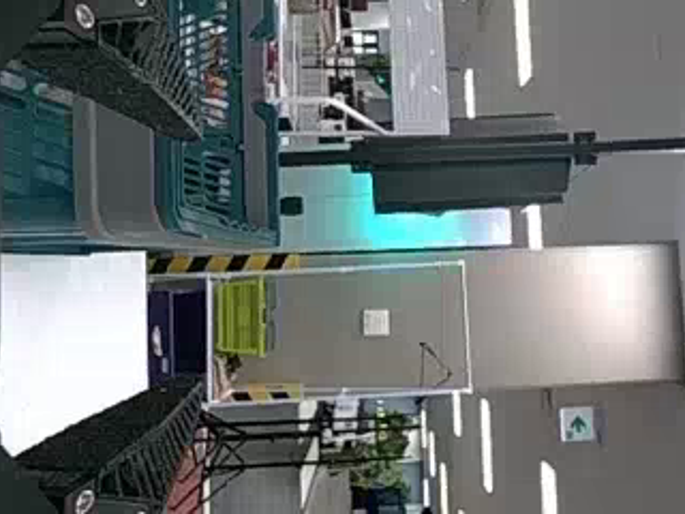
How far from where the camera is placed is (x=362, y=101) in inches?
379.46

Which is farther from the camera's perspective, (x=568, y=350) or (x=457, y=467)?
(x=457, y=467)

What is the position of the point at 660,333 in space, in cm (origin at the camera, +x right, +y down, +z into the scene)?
(159.8, 38.4, 218.1)

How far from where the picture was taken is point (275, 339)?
2257 mm

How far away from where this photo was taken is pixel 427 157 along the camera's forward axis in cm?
156.2

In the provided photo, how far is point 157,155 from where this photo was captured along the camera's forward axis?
0.943 feet

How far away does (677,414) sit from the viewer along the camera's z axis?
2240 mm

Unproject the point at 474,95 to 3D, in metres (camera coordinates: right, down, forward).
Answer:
(1.863, -2.284, 6.393)

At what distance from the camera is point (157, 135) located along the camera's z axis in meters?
0.289

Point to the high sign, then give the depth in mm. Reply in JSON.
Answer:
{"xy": [579, 425], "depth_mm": 3103}

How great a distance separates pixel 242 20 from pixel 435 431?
297.53 inches

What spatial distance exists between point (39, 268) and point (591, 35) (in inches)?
141.79

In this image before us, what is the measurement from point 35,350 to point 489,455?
19.252 feet

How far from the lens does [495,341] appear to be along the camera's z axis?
88.62 inches

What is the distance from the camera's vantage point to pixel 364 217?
2.377m

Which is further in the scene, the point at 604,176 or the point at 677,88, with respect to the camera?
the point at 604,176

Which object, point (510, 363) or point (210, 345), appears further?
point (510, 363)

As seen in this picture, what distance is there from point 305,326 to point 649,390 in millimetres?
1975
